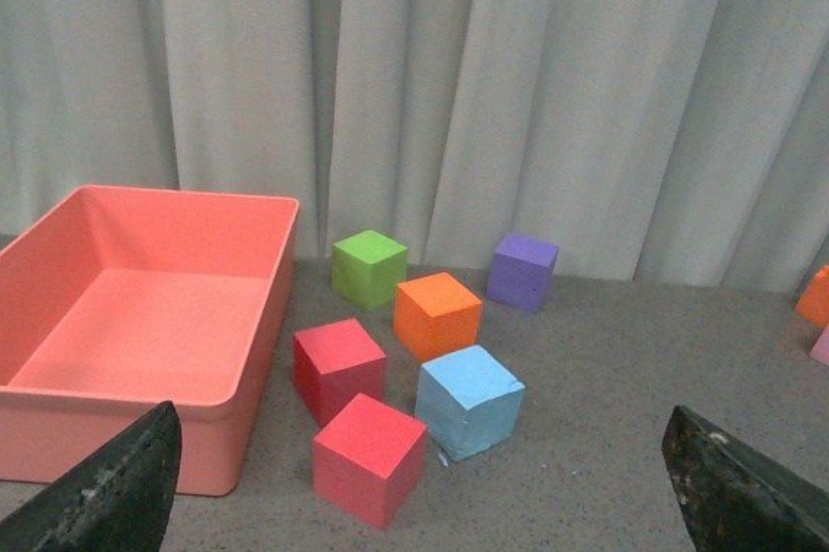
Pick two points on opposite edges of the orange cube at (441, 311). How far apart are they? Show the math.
True span ≈ 9.3 cm
Opposite edges: (393, 328), (480, 299)
Apparent span = sqrt((480 - 393)^2 + (328 - 299)^2) = 92 px
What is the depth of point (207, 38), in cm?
60.5
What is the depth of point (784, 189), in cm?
66.8
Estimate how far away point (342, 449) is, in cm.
39.0
